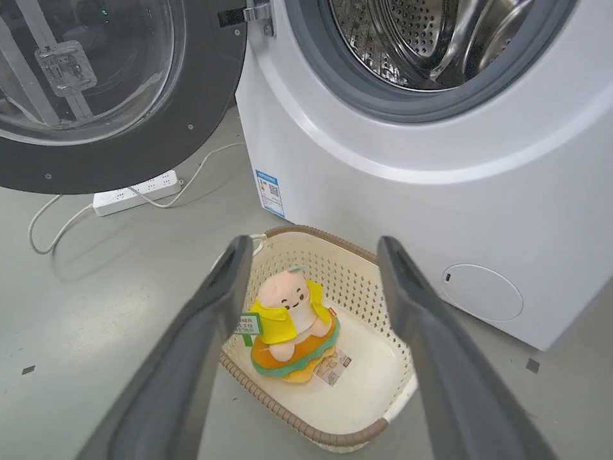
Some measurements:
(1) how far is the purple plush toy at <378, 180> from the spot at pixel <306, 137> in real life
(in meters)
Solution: Purple plush toy not found
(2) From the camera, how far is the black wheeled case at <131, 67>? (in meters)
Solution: Not in this picture
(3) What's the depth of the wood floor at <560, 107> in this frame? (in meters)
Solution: Not found
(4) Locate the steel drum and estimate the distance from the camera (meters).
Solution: <429, 38>, 0.664 metres
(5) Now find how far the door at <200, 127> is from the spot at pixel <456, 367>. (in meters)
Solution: Approx. 0.503 metres
